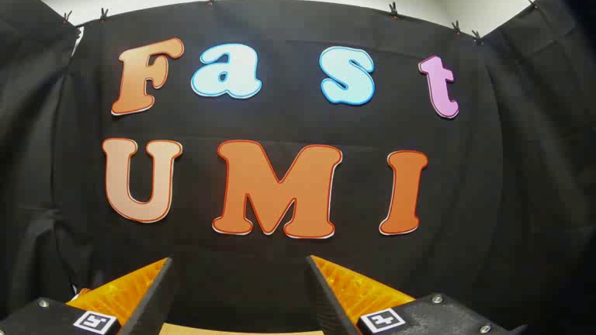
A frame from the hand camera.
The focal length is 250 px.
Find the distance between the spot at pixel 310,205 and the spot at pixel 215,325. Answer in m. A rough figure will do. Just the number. 0.59
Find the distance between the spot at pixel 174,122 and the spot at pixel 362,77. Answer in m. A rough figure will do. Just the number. 0.62
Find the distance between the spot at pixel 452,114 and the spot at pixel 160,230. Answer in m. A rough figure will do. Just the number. 1.10
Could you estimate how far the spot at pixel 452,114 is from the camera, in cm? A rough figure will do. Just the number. 79
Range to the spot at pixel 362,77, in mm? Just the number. 756
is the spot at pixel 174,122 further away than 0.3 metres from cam yes
